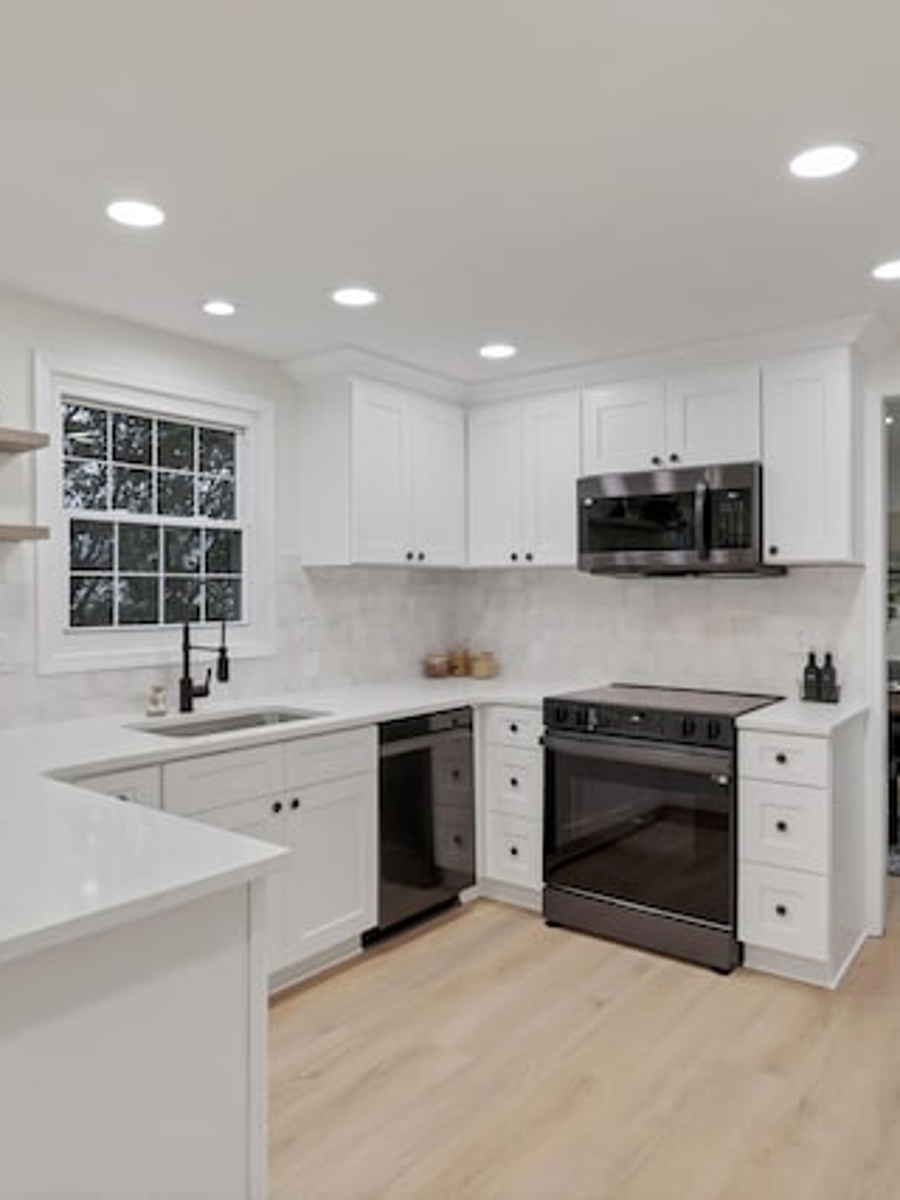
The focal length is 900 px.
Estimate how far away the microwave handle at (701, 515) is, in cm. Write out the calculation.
Edge pixels: (701, 478), (701, 562)
True size ~ 33.4 cm
Apparent size = 562 - 478 = 84 px
Depth = focal length * true size / apparent size = 900 * 33.4 / 84 = 357.9 cm
